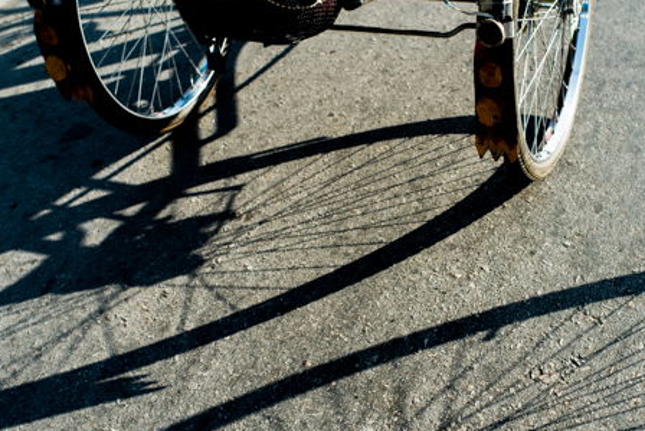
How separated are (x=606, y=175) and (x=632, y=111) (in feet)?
1.48

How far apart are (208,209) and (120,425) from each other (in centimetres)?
99

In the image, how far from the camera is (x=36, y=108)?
3942 millimetres

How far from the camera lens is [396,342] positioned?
267 cm

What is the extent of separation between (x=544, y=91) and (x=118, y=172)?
1813 millimetres

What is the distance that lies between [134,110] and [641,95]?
7.15 ft

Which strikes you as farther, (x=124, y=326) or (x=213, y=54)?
(x=213, y=54)

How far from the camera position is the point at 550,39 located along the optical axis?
142 inches

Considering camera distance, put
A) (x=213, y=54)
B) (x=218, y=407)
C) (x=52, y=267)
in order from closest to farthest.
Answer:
(x=218, y=407) < (x=52, y=267) < (x=213, y=54)

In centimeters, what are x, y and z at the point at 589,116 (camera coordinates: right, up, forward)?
(111, 42, 350)

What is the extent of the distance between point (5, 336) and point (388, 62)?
6.80 ft

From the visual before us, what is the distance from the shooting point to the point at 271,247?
10.1 feet

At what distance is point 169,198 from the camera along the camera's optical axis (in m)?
3.35

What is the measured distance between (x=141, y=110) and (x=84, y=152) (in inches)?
12.4

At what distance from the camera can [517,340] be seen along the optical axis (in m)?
2.61

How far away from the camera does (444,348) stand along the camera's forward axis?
2625mm

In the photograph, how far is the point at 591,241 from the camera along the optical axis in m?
2.94

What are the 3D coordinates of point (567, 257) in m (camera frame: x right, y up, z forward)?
(0.85, -0.14, 2.89)

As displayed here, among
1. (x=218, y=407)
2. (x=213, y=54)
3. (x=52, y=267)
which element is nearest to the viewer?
(x=218, y=407)

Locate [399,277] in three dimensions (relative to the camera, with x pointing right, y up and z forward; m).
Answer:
(0.26, -0.21, 2.90)

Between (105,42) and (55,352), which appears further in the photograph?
(105,42)

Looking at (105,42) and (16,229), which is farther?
(105,42)

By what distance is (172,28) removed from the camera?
4285 millimetres
